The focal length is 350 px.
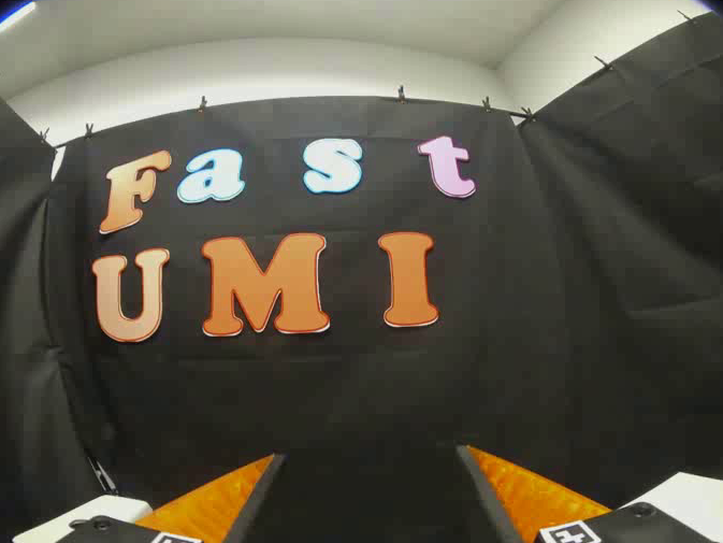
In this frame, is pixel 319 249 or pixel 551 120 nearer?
pixel 319 249

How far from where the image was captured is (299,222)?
114.9 centimetres

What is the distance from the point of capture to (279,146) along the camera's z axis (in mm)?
1265

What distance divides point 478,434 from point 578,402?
39.4 cm

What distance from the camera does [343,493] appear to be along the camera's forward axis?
2.906 feet

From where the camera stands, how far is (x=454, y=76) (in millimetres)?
2797

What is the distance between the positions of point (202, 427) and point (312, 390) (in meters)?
0.39

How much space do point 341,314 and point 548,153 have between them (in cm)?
122.7

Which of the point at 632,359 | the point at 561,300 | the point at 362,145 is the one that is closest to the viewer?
the point at 632,359

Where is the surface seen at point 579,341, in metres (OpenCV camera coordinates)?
(0.760, 0.254, 1.034)

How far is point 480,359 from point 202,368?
0.88 meters

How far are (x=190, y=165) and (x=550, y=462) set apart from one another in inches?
71.76

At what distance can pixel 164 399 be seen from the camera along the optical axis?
943mm

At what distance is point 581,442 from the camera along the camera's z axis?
907 millimetres

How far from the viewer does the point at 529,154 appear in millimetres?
1427

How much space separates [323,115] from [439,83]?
6.614ft

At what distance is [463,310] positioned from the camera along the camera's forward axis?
1096 mm

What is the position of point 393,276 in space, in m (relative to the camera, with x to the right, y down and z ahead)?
(0.102, 0.018, 1.113)

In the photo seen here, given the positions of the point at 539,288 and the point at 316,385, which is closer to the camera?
the point at 316,385

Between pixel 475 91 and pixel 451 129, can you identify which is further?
pixel 475 91

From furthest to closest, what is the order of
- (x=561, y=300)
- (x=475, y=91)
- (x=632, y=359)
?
(x=475, y=91)
(x=561, y=300)
(x=632, y=359)

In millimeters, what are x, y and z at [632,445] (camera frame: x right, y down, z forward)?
(893, 609, 750)

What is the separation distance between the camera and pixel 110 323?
993 millimetres
